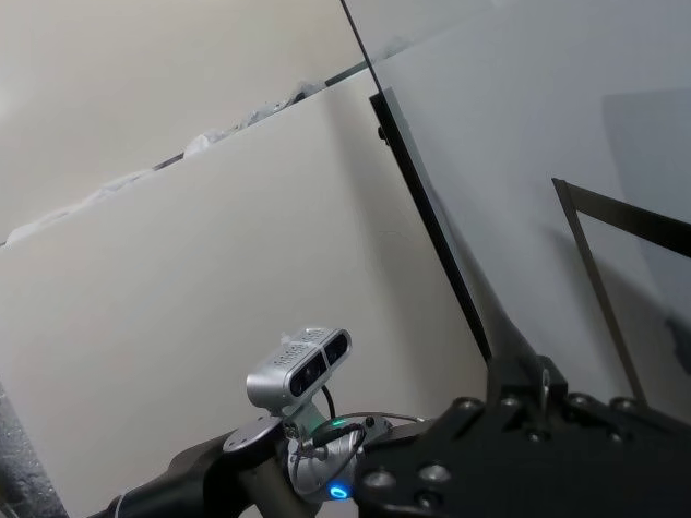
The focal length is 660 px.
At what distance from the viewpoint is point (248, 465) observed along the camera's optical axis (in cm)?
50.6

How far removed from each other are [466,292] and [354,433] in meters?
0.430

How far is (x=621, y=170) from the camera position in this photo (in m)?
0.273

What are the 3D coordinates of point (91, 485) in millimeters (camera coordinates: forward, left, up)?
(1101, 419, -375)

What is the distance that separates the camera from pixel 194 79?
1.145 meters

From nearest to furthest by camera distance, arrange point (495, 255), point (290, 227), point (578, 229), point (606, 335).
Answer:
1. point (578, 229)
2. point (606, 335)
3. point (495, 255)
4. point (290, 227)

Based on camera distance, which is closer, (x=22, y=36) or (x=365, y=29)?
(x=365, y=29)

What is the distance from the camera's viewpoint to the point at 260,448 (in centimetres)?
50.8

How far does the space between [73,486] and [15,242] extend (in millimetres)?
411

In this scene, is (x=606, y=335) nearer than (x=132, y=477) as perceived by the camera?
Yes

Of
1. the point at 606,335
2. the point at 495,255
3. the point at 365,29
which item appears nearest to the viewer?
the point at 606,335

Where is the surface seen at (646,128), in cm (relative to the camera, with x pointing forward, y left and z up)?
(23.7, -10.8, 4.7)

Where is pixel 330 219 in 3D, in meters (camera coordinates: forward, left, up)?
(1.046, 0.024, 0.062)

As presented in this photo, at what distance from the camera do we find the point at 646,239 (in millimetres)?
278

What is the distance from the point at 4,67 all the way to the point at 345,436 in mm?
971

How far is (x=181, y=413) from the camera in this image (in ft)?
3.552

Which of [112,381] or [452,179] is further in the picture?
[112,381]

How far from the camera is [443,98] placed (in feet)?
1.733

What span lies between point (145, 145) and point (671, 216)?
1.040 m

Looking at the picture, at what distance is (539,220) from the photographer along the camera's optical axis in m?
0.420

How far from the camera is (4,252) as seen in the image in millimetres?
1055

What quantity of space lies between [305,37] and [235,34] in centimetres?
11.8

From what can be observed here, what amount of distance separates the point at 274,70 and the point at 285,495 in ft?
2.682
